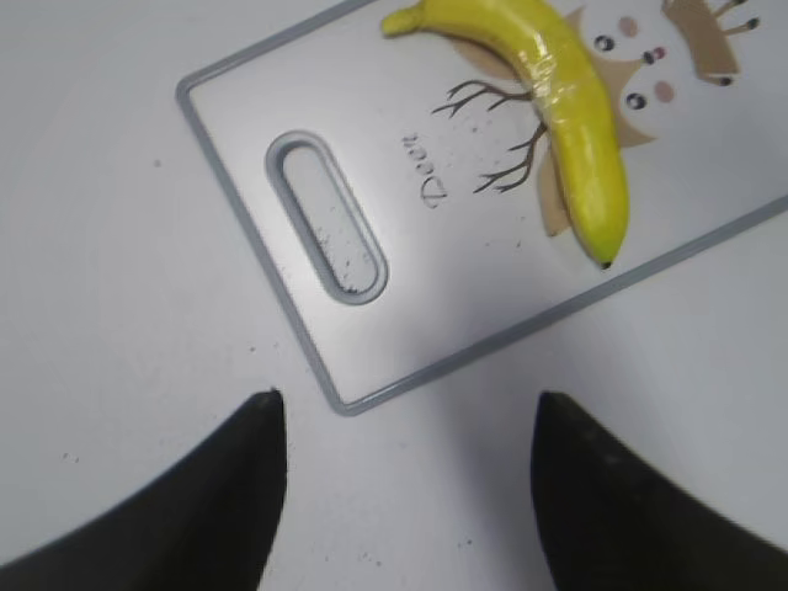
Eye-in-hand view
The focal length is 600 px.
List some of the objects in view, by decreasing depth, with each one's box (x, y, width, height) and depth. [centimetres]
- white cutting board: [181, 0, 607, 414]; 35.2 cm
- yellow banana: [382, 0, 247, 268]; 32.0 cm

